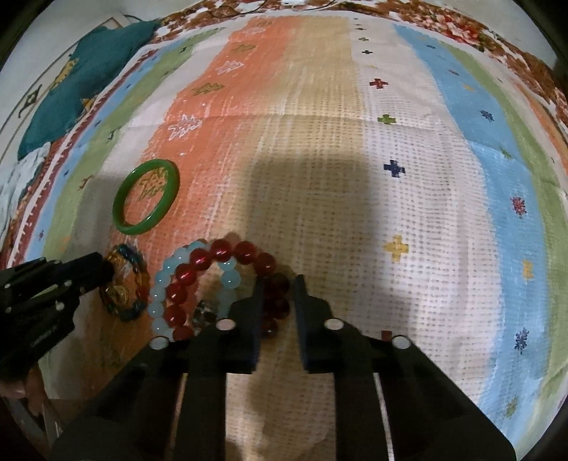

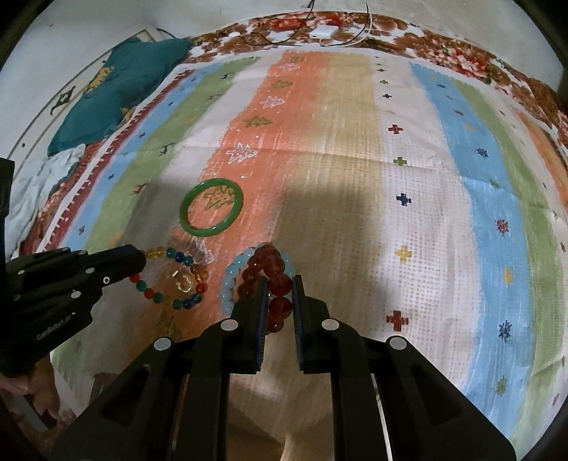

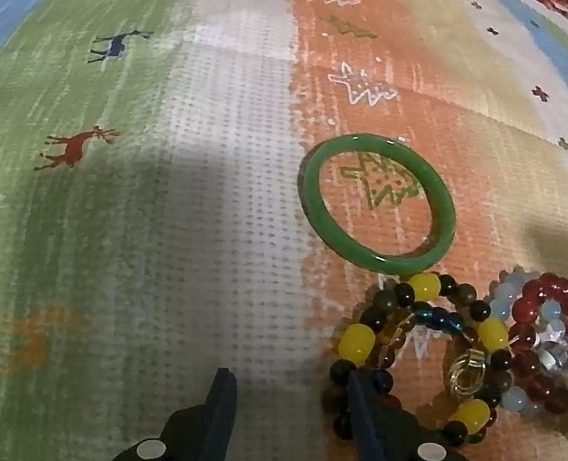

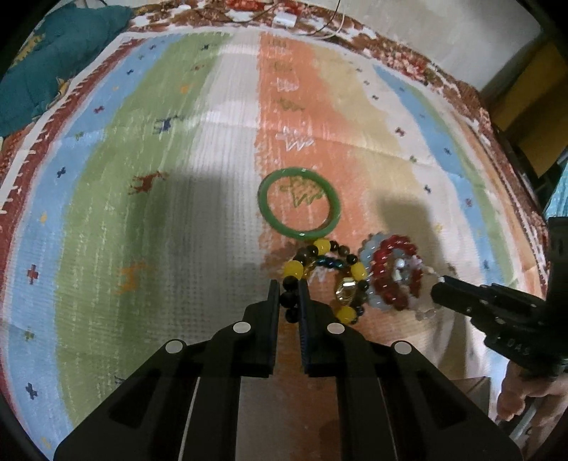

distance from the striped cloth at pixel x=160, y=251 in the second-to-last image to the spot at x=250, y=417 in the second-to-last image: 0.066 metres.
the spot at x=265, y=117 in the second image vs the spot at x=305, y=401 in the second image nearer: The spot at x=305, y=401 in the second image.
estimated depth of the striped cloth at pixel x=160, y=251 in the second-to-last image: 0.133 metres.
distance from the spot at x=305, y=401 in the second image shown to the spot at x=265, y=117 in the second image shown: 0.341 metres.
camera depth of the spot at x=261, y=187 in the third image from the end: 0.228 metres.
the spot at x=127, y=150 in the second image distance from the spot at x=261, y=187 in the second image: 0.336 metres.
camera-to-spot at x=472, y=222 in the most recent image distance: 0.274 metres.
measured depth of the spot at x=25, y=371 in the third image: 0.100 metres.
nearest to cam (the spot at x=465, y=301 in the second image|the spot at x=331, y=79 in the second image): The spot at x=465, y=301 in the second image.
